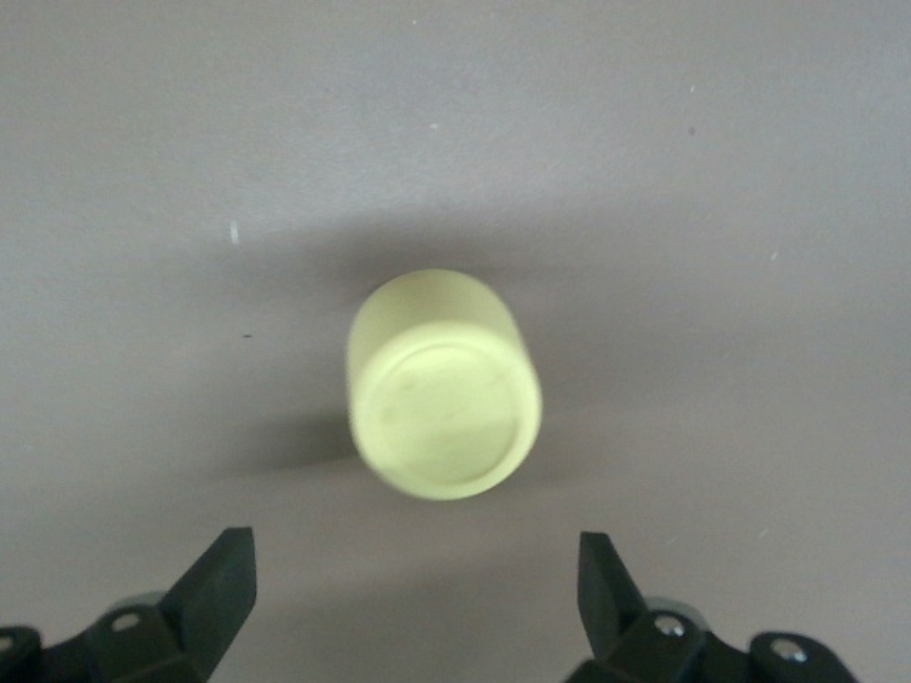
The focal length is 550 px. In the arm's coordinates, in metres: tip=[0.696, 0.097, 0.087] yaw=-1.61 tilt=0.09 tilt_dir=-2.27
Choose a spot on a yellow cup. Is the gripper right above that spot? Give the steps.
Yellow cup: at (444, 389)
Where the gripper would land: (419, 441)
Gap right in the image ≈ 0.007 m
Gap up in the image ≈ 0.047 m
Image right, in the arm's axes = (cos(yaw), sin(yaw)) = (cos(-1.61), sin(-1.61)) = (-0.039, -0.999)
Image up, in the arm's axes = (-sin(yaw), cos(yaw)) = (0.999, -0.039)
Move = gap right · image right + gap up · image up = 0.007 · (-0.039, -0.999) + 0.047 · (0.999, -0.039) = (0.047, -0.009) m
Target = tip + move = (0.696, 0.097) + (0.047, -0.009) = (0.743, 0.088) m
Distance to move = √(0.047² + (-0.009)²) = 0.048 m
Lined up (within 0.02 m)? 0.048 ≥ 0.02, so no
